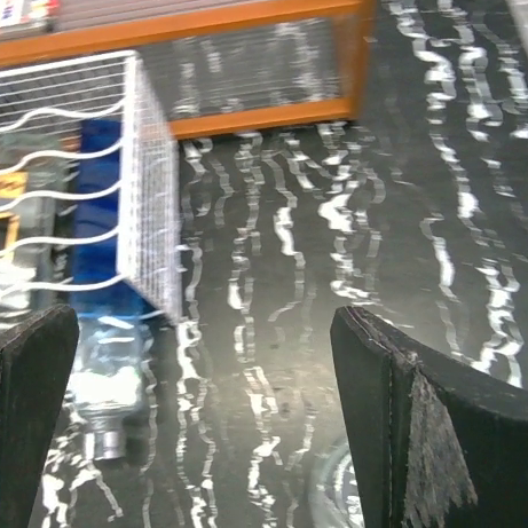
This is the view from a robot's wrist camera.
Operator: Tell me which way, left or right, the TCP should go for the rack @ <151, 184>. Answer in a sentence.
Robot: I'm going with left.
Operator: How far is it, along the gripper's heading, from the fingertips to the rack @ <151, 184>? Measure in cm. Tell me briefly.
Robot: About 24.1 centimetres, forward only.
